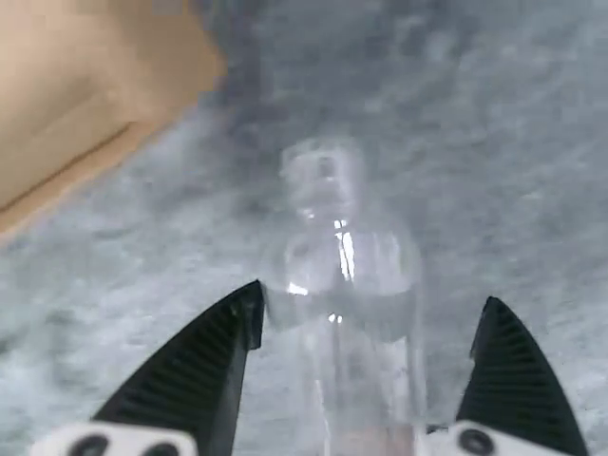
Can you tell how far the point at (550,329) is from the camera? Use metres. Roughly is fine. Leave out the unit.
Answer:
0.15
Which of the point at (548,68) and the point at (465,353) is at the greater distance from the camera?
Answer:
point at (465,353)
State how much farther from the camera the point at (592,289) is than the point at (63,100). Use metres. Roughly is fine. Leave out the unit.
Answer:
0.03
